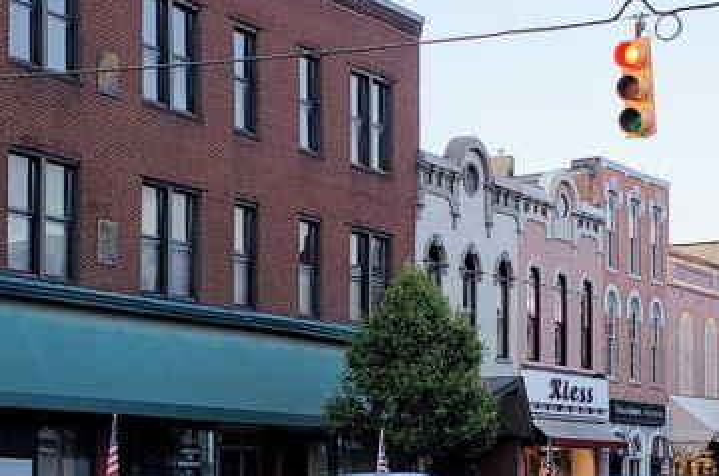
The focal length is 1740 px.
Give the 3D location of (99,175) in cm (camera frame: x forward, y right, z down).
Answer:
(3173, -475, -115)

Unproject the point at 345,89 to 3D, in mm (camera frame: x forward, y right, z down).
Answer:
(39194, -316, -3364)

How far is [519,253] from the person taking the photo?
4527 centimetres

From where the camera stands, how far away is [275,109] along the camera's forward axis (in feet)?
120

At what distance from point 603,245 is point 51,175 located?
22.2 meters

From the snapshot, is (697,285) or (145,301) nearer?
(145,301)

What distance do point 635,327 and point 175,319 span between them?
2148 cm

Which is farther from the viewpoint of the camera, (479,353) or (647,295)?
(647,295)

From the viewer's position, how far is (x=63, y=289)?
30.1 meters

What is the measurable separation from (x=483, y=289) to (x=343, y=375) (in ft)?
28.3

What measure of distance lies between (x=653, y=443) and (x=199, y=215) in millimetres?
21936

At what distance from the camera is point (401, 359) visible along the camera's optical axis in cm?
3315

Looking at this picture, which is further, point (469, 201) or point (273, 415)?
point (469, 201)

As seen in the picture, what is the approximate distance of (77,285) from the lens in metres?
30.8

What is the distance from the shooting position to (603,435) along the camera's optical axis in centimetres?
4735

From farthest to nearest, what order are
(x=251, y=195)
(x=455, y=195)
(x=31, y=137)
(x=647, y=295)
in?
1. (x=647, y=295)
2. (x=455, y=195)
3. (x=251, y=195)
4. (x=31, y=137)

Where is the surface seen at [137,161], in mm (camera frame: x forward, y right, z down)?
(32698, -4180, -1449)

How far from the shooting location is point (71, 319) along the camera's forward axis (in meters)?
30.3

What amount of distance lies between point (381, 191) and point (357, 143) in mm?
1259

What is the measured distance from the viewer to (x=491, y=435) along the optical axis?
33977mm

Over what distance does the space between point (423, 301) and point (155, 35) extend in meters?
7.37

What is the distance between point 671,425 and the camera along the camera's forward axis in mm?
52475

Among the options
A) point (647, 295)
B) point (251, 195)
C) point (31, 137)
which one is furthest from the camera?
point (647, 295)
